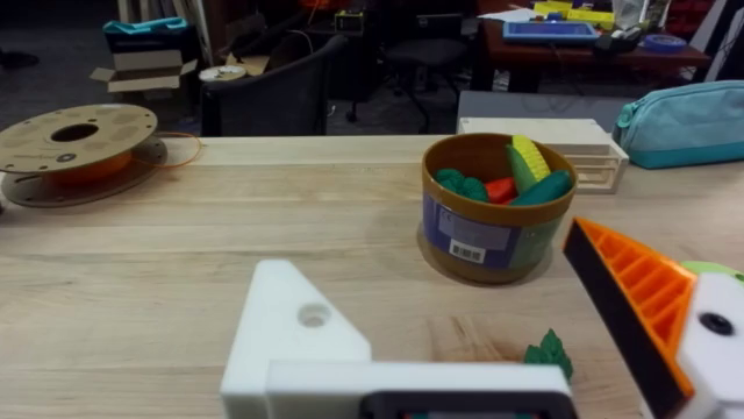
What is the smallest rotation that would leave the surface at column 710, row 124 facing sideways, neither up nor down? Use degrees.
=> 23
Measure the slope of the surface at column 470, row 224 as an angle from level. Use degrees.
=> 86
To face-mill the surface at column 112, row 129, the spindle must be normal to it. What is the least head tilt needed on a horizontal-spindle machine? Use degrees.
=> 88
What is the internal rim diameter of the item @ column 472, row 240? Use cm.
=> 12.9
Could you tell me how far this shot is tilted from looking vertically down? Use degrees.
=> 55
